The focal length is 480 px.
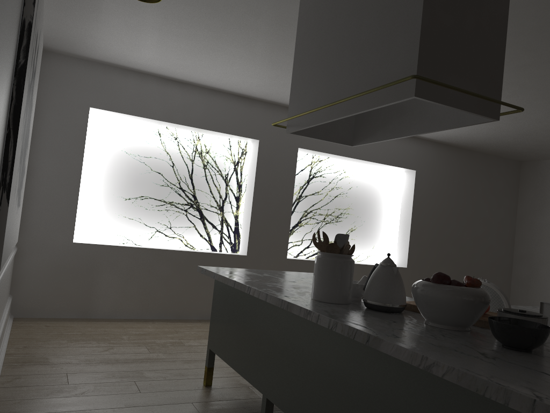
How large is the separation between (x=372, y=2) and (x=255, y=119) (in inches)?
134

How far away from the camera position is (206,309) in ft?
16.2

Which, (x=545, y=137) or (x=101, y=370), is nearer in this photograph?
(x=101, y=370)

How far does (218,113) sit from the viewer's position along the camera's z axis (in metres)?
4.98

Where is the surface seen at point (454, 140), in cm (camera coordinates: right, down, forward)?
(230, -85, 610)

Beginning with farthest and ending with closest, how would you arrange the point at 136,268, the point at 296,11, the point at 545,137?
the point at 545,137
the point at 136,268
the point at 296,11

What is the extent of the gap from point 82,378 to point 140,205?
2442 millimetres

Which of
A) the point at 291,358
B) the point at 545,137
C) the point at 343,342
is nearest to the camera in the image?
the point at 343,342

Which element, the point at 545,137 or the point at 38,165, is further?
the point at 545,137

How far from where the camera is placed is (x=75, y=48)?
13.5ft

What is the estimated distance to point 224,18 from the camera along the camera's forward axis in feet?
10.5

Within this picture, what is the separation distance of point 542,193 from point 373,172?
8.20ft

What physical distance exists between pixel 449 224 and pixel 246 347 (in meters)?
4.74

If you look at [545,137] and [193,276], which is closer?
[193,276]

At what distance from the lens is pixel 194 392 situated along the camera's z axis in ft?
9.20

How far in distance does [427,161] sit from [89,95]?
418cm

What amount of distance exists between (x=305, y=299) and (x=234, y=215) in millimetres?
3523

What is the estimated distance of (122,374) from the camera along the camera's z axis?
2997 millimetres

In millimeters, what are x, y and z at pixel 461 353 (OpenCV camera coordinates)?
(516, 406, 1320)

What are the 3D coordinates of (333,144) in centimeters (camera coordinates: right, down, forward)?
(69, -73, 561)

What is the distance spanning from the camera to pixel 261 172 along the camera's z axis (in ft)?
17.1

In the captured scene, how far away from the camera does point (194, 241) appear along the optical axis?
5.29 metres

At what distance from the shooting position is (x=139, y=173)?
16.5 ft
